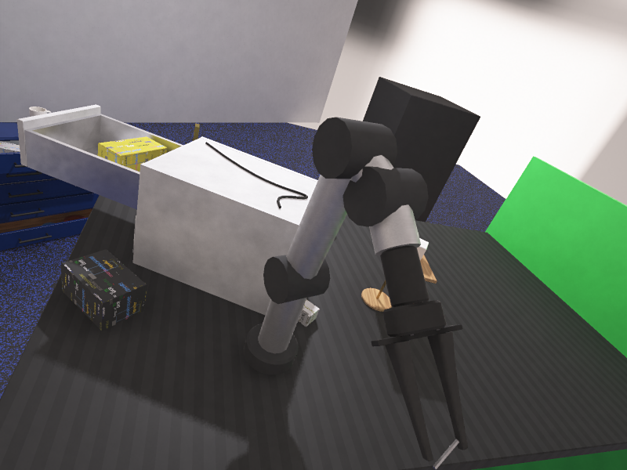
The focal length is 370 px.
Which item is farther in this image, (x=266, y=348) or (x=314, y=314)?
(x=314, y=314)

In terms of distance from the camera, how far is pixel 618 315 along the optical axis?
3.534ft

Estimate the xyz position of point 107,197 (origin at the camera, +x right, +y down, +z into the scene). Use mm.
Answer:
(-403, -74, 724)

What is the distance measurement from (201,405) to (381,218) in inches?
15.36

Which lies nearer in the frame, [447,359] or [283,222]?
[447,359]

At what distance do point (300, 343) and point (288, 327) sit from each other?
0.420 ft

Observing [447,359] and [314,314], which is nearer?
[447,359]

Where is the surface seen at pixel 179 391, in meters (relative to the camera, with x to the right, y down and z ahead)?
(-0.204, 0.238, 0.562)

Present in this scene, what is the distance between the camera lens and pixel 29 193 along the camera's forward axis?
180.6 centimetres

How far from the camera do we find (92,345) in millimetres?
582

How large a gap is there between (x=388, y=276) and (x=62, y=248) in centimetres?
204.8

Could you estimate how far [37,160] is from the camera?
2.365ft

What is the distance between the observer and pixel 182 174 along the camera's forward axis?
2.210 feet

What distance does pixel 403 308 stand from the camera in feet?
1.327

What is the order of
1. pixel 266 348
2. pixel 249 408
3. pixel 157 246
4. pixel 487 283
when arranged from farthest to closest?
pixel 487 283, pixel 157 246, pixel 266 348, pixel 249 408

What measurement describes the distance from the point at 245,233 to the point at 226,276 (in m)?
0.111

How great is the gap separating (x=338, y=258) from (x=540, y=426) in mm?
570

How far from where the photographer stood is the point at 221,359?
2.078 ft

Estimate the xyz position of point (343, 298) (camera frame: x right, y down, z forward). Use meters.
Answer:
(0.072, 0.150, 0.880)

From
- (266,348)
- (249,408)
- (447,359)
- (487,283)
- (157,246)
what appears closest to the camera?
(447,359)

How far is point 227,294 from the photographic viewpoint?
0.750 metres

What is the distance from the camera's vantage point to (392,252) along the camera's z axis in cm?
42.7

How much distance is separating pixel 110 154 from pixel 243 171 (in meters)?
0.268
